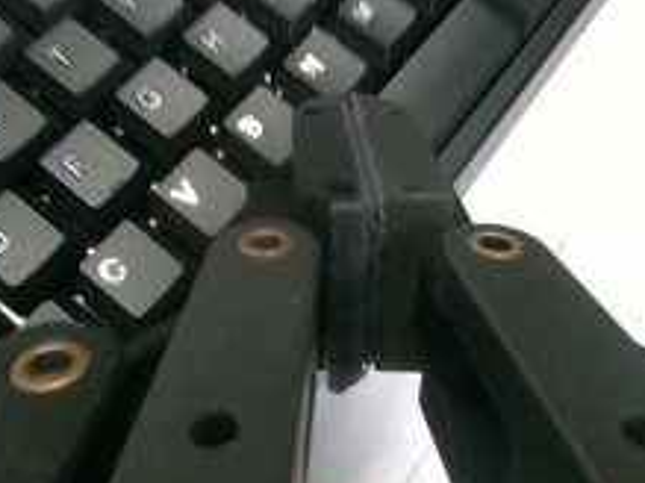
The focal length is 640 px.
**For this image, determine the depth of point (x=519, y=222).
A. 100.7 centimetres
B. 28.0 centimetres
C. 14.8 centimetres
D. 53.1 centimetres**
C. 14.8 centimetres

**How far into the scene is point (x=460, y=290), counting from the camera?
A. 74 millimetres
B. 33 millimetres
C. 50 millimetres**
A. 74 millimetres

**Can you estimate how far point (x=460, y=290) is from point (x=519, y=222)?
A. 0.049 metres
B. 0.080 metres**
B. 0.080 metres

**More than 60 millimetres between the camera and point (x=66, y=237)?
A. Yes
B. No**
A. Yes

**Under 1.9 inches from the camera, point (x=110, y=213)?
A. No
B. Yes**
A. No

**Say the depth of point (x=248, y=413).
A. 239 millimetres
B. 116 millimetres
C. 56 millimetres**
C. 56 millimetres

